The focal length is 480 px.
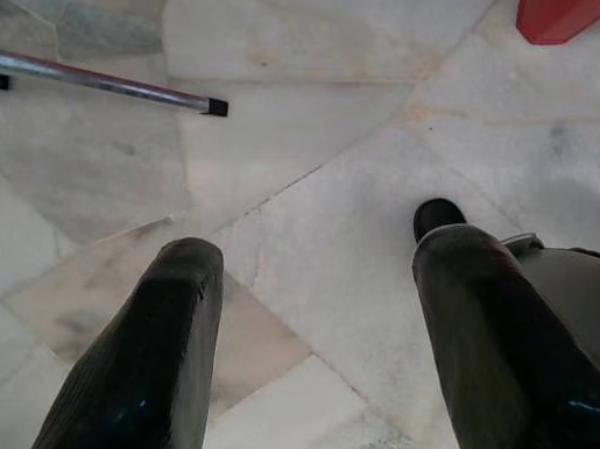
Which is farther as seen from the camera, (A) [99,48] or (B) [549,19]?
(A) [99,48]

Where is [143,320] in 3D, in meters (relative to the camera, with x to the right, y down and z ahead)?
(-0.021, 0.013, 0.065)

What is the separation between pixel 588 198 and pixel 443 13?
308 millimetres

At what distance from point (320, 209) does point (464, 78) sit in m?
0.26

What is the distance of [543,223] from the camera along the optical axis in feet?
2.08

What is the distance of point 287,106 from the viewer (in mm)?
660

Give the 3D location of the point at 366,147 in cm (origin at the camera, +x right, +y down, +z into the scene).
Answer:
(9.1, -10.6, 65.1)

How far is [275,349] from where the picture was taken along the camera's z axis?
69.4 centimetres

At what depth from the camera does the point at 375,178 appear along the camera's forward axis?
0.65m

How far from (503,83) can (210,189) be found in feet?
1.38

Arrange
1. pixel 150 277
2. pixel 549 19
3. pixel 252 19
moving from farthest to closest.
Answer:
pixel 252 19 → pixel 549 19 → pixel 150 277

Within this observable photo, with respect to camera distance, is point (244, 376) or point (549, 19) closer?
point (549, 19)

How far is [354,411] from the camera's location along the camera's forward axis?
687 millimetres

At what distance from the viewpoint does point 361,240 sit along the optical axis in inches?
26.05

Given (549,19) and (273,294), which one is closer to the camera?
(549,19)

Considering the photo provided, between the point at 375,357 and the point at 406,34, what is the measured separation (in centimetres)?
44.5

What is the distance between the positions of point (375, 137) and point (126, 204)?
0.38m

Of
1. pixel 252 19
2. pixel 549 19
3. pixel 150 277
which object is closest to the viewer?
pixel 150 277

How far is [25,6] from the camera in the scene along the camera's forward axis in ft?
2.28

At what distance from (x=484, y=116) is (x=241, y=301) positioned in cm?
42.0

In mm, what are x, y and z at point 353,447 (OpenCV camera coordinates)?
(79, 328, 694)

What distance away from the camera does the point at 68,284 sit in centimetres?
73.3

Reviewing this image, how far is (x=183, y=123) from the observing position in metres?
0.68
